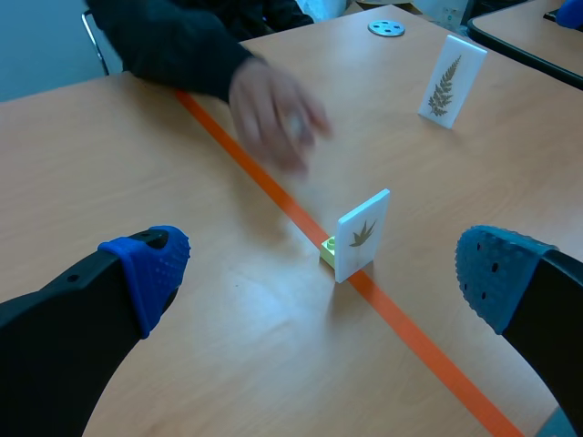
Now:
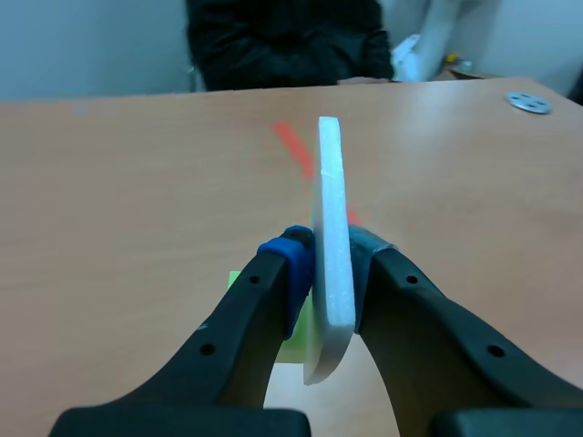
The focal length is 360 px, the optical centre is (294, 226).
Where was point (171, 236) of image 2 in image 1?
[106, 184]
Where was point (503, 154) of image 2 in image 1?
[359, 76]
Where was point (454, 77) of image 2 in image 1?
[361, 9]
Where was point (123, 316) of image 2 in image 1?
[84, 238]
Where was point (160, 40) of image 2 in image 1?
[61, 29]
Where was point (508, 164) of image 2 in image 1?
[362, 83]
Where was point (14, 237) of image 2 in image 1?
out of view
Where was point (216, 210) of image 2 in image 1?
[135, 161]
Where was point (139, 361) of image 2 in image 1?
hidden
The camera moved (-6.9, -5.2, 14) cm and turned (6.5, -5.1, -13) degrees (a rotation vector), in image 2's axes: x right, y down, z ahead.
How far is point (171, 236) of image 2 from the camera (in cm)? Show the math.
Same point in image 1: (106, 184)
Lens distortion: small
Corrected for the turn = (106, 184) rotated by (-6.5, 5.1, 13) degrees = (156, 190)
Parallax in y = 190 − 236 = -46 px
Pixels from centre = 190 − 226 = -36 px
Depth = (focal length × move down − pixels from centre × move ahead) ÷ parallax = (360 × (-5.2) − (-36) × 14) ÷ (-46) = (-1872 − (-504)) ÷ (-46) = -1368 ÷ (-46) = 29.7 cm
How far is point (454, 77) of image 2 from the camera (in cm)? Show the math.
Same point in image 1: (361, 9)
Lens distortion: small
Corrected for the turn = (361, 9) rotated by (-6.5, 5.1, 13) degrees = (431, 79)
Parallax in x = 431 − 454 = -23 px
Pixels from centre = 431 − 294 = 137 px
Depth = (focal length × move right − pixels from centre × move ahead) ÷ parallax = (360 × (-6.9) − 137 × 14) ÷ (-23) = (-2484 − 1918) ÷ (-23) = -4402 ÷ (-23) = 191.4 cm
